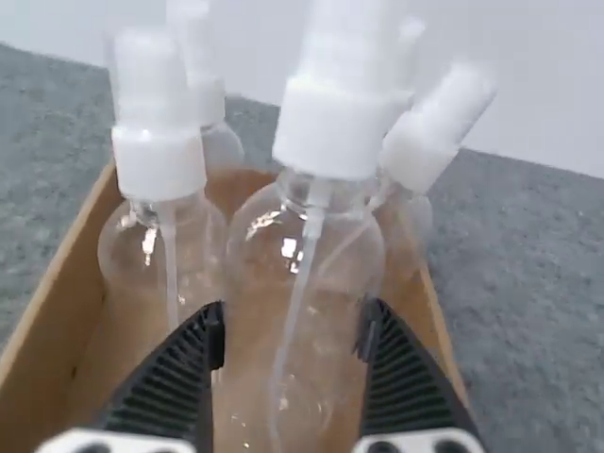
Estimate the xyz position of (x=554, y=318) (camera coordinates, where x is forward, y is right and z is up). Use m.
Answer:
(0.255, 0.146, -0.055)

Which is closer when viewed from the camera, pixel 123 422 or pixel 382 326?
pixel 123 422

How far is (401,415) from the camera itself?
0.283ft

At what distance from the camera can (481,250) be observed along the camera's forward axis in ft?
0.961

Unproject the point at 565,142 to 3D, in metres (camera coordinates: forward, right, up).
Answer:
(0.387, 0.232, 0.076)

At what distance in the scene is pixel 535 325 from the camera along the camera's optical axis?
24.9cm

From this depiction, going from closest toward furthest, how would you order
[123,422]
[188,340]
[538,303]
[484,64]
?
1. [123,422]
2. [188,340]
3. [538,303]
4. [484,64]

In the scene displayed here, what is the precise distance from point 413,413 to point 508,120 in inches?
14.28

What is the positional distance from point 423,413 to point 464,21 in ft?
1.091

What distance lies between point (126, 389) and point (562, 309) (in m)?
0.260

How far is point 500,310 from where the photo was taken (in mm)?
255

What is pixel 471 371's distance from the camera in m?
0.222

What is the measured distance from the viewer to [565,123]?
14.78 inches

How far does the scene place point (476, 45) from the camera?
0.343 m

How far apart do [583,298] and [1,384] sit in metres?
0.306

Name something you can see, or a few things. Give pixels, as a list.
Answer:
- box (57,293)

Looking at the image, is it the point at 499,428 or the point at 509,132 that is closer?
the point at 499,428

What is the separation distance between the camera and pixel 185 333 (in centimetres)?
10.8
